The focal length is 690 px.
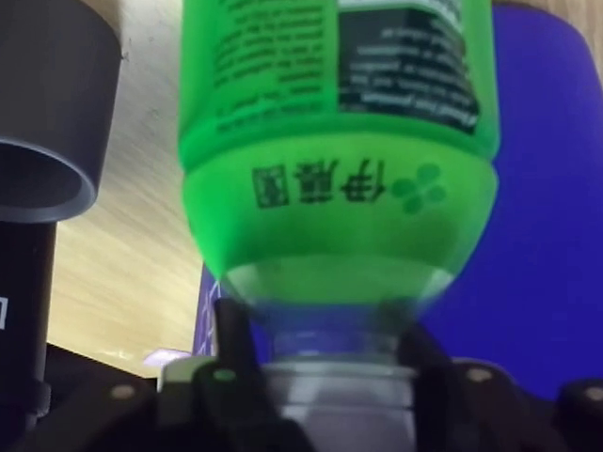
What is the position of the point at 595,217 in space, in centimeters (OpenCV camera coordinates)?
(10.3, -0.2, 26.9)

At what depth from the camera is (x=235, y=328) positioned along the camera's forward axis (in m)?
0.15

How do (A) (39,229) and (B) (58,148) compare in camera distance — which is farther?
(A) (39,229)

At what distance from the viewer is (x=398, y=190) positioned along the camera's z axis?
129 mm

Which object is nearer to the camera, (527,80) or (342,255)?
(342,255)

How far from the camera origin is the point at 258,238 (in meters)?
0.13

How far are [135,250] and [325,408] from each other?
0.47 metres

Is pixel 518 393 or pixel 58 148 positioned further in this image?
pixel 58 148

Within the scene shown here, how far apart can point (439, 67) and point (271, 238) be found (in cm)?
4.4

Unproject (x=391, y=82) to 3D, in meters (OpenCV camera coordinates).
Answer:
(0.016, -0.026, 0.130)

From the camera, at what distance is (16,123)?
27.0cm

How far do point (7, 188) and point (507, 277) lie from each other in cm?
23.2

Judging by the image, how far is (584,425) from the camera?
4.97 inches

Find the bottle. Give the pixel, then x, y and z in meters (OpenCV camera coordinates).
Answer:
(336, 61), at (0.006, -0.030, 0.130)

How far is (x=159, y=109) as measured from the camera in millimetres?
385

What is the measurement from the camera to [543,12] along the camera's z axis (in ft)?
1.04

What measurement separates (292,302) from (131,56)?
24.6cm

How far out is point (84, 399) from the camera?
0.11 meters
